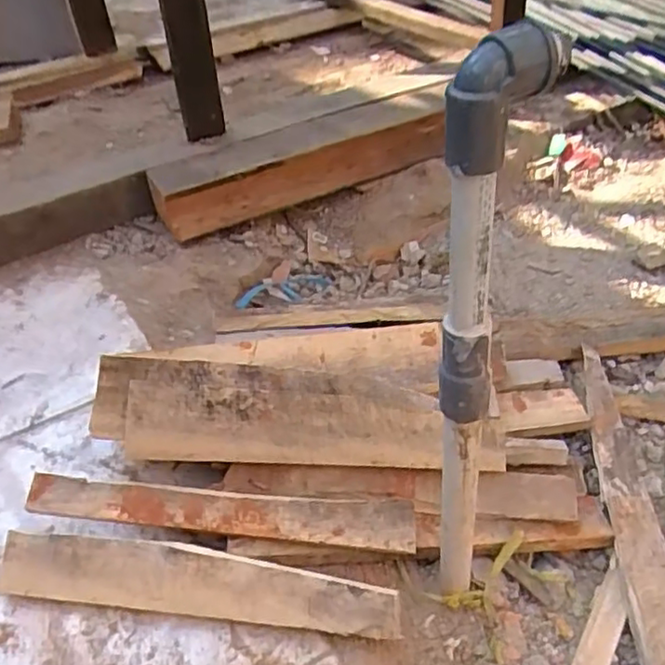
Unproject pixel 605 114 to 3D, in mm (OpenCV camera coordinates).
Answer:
(589, -470, 1451)

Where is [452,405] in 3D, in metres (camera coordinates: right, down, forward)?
(0.078, 0.048, 0.435)

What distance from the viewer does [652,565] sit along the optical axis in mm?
606

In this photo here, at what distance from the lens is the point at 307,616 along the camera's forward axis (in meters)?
0.539

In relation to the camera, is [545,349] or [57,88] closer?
[545,349]

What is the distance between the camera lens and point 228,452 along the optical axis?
0.617m

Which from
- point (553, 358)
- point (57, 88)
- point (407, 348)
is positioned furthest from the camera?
point (57, 88)

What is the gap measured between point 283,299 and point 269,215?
0.179 meters

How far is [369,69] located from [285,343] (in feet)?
4.534

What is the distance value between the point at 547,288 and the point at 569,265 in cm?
7.7

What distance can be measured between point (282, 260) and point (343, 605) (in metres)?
0.629

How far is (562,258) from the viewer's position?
1.094m

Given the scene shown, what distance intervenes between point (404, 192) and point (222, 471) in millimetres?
692

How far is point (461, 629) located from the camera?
57.9cm

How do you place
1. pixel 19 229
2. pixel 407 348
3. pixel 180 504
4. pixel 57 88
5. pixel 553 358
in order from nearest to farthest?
1. pixel 180 504
2. pixel 407 348
3. pixel 553 358
4. pixel 19 229
5. pixel 57 88

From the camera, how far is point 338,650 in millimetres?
538

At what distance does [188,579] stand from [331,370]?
0.756 ft

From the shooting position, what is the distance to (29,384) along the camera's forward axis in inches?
32.84

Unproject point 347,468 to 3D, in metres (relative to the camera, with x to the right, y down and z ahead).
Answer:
(0.014, 0.127, 0.626)

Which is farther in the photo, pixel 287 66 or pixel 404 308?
pixel 287 66

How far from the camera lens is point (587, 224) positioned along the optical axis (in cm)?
117.1

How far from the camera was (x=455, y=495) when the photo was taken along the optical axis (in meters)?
0.494

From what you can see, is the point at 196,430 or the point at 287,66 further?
the point at 287,66
